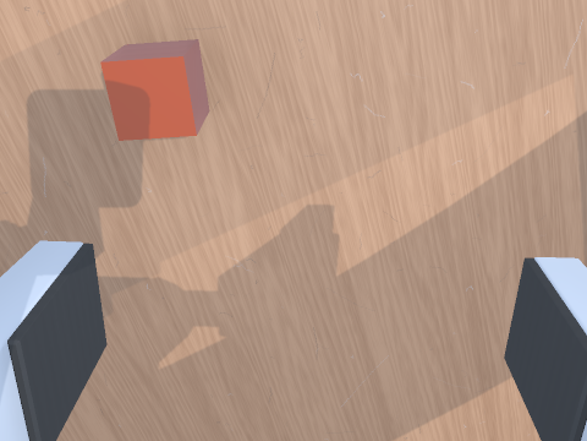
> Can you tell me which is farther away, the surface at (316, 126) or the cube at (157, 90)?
the surface at (316, 126)
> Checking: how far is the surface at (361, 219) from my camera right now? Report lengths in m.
0.239 meters
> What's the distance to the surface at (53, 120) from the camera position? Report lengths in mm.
222 millimeters
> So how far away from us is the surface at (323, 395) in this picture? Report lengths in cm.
28.8 centimeters
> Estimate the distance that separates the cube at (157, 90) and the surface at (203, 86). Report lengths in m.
0.026 meters
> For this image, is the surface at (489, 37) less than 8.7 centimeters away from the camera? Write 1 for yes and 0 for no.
0
